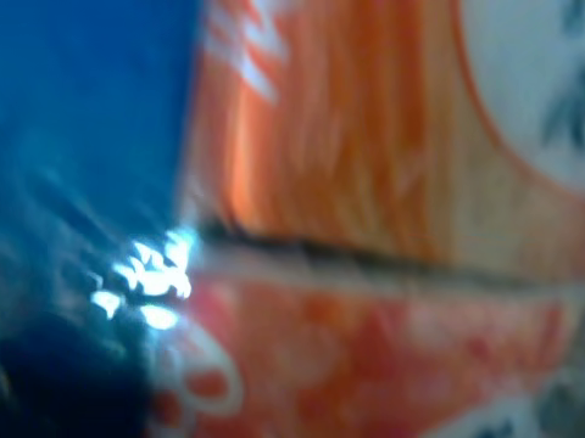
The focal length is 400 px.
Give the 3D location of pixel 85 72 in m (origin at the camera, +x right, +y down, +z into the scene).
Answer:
(-0.048, -0.034, 0.090)

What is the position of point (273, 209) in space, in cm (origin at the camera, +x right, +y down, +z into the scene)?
(-0.5, -0.2, 9.8)

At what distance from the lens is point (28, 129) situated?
0.09 m

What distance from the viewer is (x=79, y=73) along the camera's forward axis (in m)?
0.09

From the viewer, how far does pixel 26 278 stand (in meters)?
0.10

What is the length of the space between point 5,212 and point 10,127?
22 mm

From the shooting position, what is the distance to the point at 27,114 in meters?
0.09

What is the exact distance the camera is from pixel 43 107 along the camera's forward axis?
0.09 m

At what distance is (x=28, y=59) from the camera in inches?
3.51

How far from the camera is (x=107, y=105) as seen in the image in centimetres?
9.2

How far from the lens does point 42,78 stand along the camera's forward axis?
0.09 meters

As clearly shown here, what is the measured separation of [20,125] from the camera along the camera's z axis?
9.3 centimetres

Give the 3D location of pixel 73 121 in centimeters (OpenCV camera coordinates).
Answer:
(-5.2, -2.3, 9.3)
